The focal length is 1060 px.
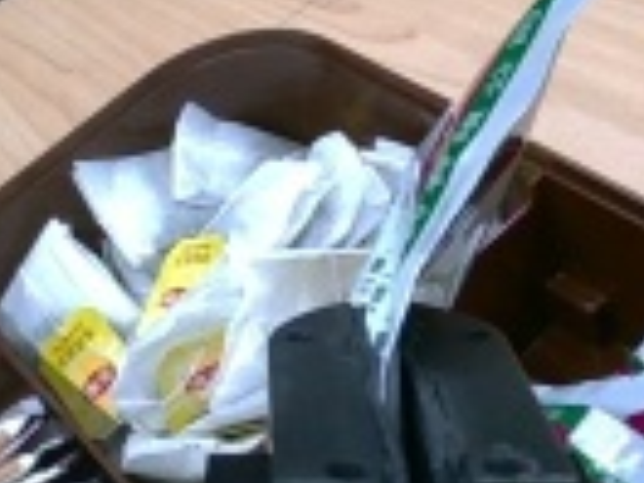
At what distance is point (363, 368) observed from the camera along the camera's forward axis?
9.6 cm

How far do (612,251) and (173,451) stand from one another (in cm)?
11.6

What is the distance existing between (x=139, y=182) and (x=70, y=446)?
0.278 feet

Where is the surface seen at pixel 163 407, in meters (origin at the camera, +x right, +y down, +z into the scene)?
(-0.040, 0.042, 0.264)

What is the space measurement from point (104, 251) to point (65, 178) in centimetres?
2.7

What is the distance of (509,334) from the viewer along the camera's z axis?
28.5cm

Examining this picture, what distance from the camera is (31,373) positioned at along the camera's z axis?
304mm

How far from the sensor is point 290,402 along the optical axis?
3.51 inches

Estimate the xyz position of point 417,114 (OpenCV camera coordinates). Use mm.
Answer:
(26, -34, 292)

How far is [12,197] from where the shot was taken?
0.31 metres

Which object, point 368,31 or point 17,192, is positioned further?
point 368,31

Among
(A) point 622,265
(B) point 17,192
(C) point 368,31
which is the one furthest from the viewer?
(C) point 368,31

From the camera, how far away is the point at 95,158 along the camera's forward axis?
323 mm

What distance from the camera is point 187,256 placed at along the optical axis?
0.975 ft

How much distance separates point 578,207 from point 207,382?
101 millimetres

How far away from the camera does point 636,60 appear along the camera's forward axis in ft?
1.19

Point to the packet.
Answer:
(509,100)
